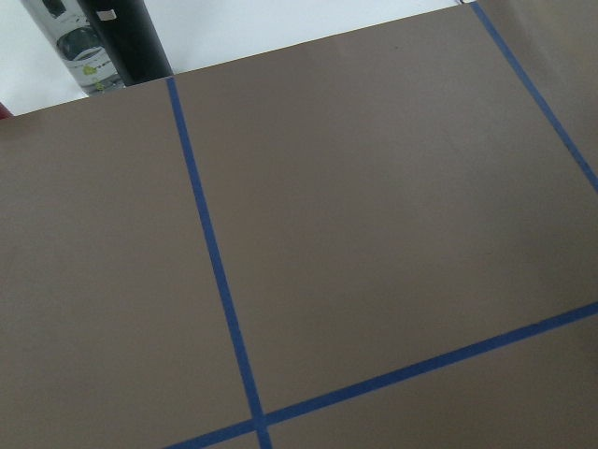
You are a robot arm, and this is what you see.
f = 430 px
Find the distance between the surface at (x=338, y=66) and the camera. A rough figure will do.
The picture puts the surface at (x=338, y=66) at a depth of 52 cm.
Q: distance between the surface at (x=418, y=347) and the surface at (x=252, y=84)? A rough figure will do.
Between the surface at (x=418, y=347) and the surface at (x=252, y=84), the distance is 34 cm.
How much distance separates the camera from the surface at (x=418, y=347)? A rough figure will do.
Looking through the camera, the surface at (x=418, y=347) is about 39 cm away.
Estimate depth: the surface at (x=252, y=417). A rough figure will do.
The picture puts the surface at (x=252, y=417) at a depth of 37 cm.
